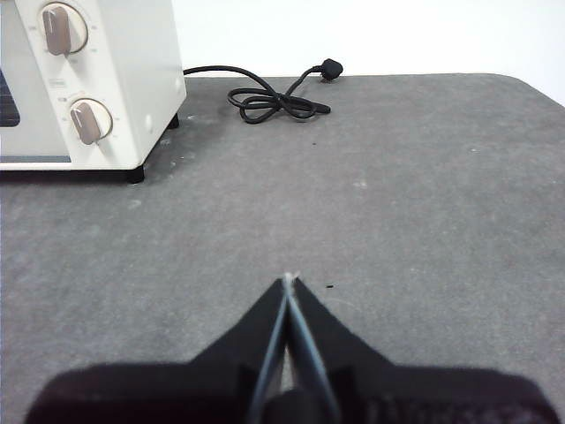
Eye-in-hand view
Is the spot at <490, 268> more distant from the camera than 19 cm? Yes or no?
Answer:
yes
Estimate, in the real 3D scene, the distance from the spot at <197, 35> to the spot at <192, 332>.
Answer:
58.3 cm
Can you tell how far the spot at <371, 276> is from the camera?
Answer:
30.1 cm
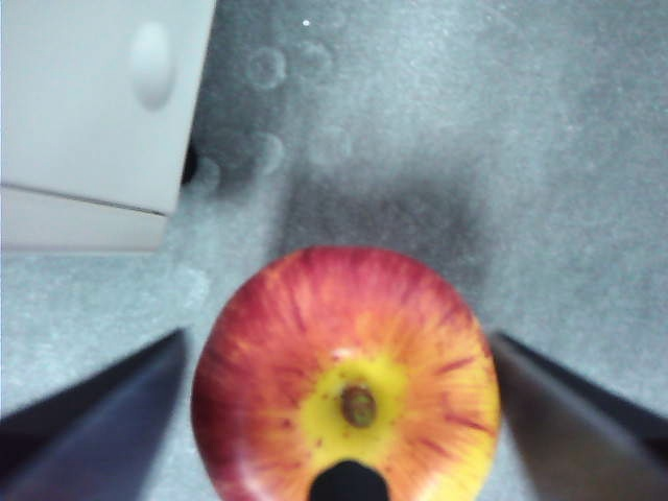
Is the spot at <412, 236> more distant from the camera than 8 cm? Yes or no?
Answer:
yes
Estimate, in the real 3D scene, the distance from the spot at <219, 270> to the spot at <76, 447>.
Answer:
9.2 cm
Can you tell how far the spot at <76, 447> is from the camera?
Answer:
7.9 cm
